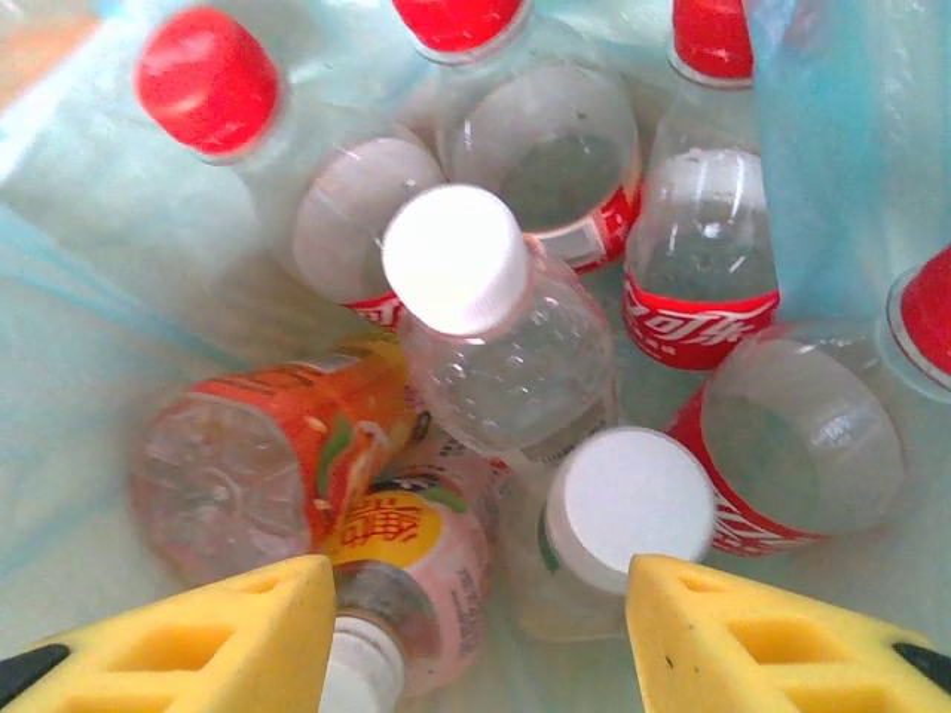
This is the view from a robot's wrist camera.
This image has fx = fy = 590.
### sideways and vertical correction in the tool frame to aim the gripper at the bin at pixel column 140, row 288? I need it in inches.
Shift 3.7 in left and 0.8 in up.

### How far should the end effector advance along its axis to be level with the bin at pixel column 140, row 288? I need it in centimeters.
Around 8.7 cm to go.

